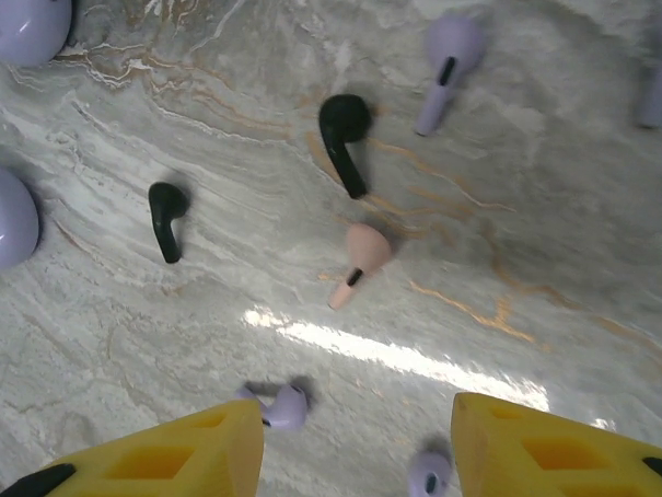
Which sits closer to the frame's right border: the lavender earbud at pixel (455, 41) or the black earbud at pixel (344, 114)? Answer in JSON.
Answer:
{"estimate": "the lavender earbud"}
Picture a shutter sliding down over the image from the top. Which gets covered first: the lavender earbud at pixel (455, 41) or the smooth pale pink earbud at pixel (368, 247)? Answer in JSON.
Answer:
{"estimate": "the lavender earbud"}
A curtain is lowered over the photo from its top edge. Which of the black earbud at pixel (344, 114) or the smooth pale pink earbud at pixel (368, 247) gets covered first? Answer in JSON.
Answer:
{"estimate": "the black earbud"}
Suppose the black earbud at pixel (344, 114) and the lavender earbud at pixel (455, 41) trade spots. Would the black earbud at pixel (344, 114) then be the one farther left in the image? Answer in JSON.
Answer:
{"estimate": "no"}
